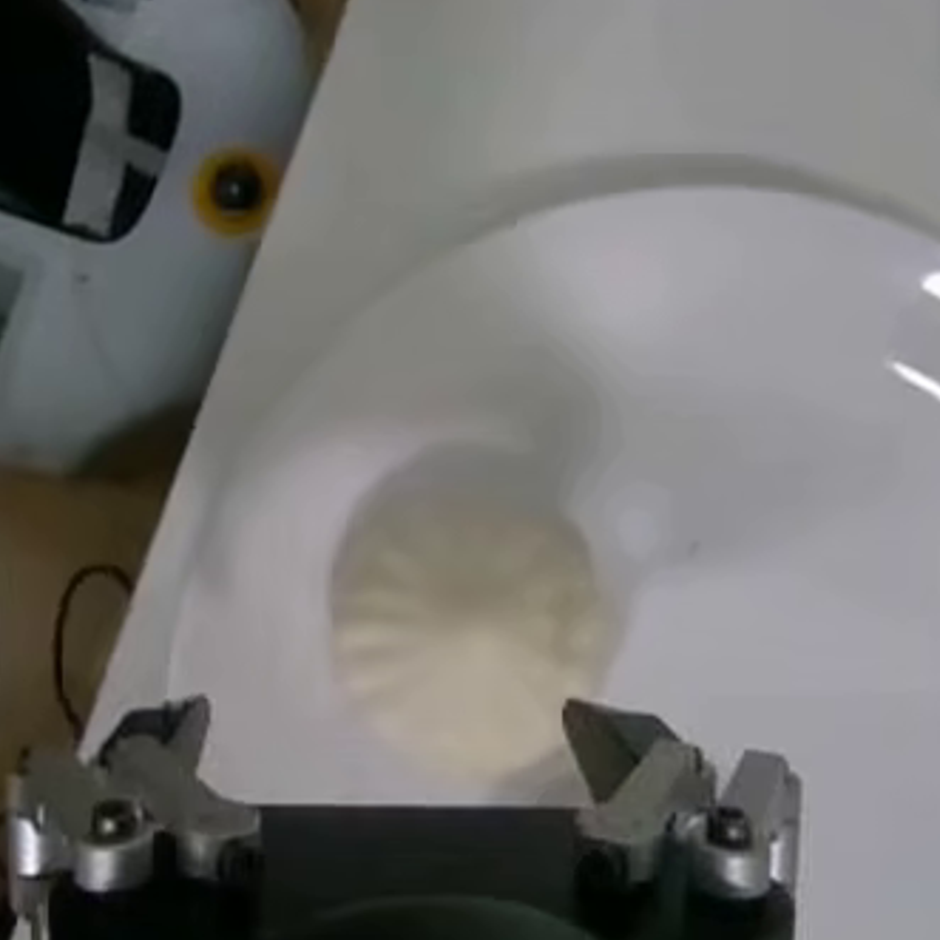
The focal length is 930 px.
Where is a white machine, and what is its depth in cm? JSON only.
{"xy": [58, 322], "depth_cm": 83.5}
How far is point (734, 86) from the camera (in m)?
0.311
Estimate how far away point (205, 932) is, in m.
0.139
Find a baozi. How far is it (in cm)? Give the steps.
Position in the image: (461, 603)
Opposite edges: (332, 613), (606, 663)
Span in pixels = √((606 − 332)² + (663 − 613)²) = 279 px
Physical span ≈ 7.7 cm
Distance = focal length × physical span / span in pixels = 930 × 7.7 / 279 = 25.7 cm
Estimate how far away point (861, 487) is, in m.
0.287
